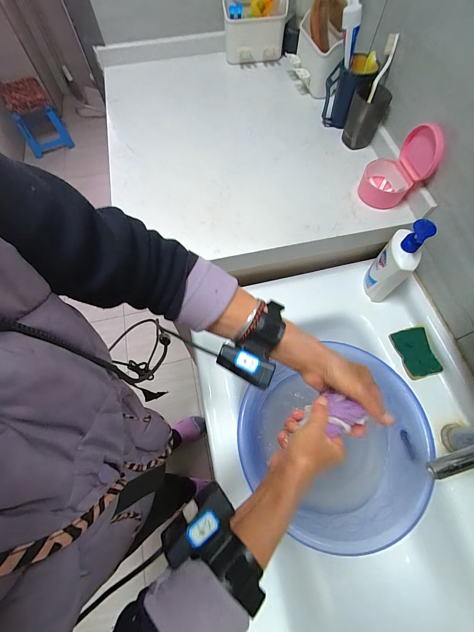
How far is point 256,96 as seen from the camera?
0.730 metres

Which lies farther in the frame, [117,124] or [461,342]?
[117,124]

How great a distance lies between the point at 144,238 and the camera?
0.283 meters

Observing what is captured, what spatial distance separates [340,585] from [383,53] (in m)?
0.976

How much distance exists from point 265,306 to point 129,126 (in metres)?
0.625

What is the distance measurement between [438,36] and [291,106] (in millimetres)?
310

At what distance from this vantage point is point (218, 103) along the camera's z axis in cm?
70.8

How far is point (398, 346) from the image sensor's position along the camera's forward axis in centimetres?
57.6

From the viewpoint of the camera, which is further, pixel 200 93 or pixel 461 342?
pixel 200 93

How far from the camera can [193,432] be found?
116.8 cm

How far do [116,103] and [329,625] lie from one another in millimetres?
1163

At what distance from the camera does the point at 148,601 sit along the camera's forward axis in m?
0.234

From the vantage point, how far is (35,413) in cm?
16.4

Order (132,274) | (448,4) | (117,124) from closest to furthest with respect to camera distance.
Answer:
(132,274) < (448,4) < (117,124)

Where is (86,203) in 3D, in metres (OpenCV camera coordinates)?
(-0.123, -0.092, 0.231)

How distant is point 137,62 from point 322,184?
23.98 inches

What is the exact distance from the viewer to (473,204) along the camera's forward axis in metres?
0.473

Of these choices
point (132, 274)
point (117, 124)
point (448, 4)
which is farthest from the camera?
point (117, 124)

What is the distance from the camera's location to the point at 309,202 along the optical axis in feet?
1.905

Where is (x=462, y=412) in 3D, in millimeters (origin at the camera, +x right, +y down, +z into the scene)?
(418, 179, 524)

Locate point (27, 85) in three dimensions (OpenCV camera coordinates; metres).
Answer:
(-1.185, -1.305, 1.598)

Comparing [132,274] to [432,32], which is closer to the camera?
[132,274]

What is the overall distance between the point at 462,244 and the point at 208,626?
62.4cm
